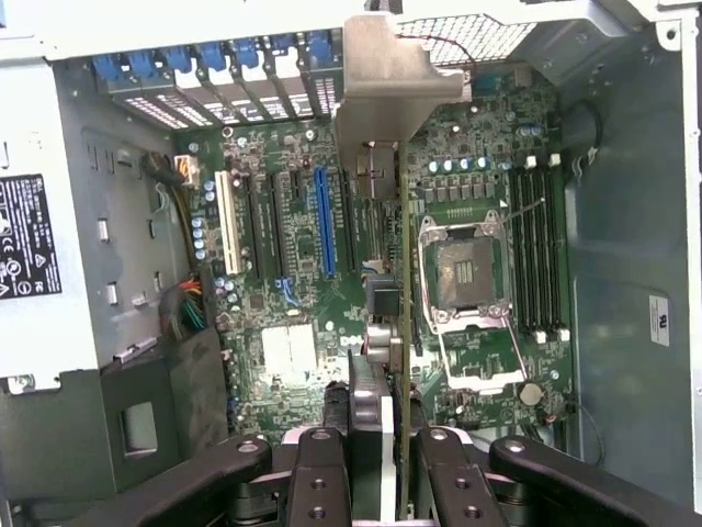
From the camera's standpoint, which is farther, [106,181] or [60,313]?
[106,181]

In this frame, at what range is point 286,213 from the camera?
37.1 cm

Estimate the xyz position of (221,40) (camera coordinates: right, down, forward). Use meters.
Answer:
(-0.065, -0.115, 0.216)

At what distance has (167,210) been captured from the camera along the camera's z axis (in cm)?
34.4

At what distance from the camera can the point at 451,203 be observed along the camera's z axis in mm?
369

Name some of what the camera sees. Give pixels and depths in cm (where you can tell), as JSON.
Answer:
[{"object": "processor socket", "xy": [466, 269], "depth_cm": 37.3}, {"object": "card", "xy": [378, 165]}, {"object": "motherboard", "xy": [483, 165], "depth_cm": 36.1}]

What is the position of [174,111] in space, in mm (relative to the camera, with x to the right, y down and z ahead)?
(-126, -113, 308)

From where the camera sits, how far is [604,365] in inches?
13.09

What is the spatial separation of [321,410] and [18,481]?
0.218 meters

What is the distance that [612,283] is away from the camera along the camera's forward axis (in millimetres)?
313

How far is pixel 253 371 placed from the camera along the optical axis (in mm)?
382

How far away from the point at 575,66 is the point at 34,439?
39.9 cm

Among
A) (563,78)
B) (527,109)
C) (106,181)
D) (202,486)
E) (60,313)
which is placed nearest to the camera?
(202,486)

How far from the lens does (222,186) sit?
0.358m

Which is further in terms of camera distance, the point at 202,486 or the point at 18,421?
the point at 18,421

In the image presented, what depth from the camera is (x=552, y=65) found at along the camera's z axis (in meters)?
0.295

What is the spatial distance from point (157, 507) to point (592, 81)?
34.8 cm

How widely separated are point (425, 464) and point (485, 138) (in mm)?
327
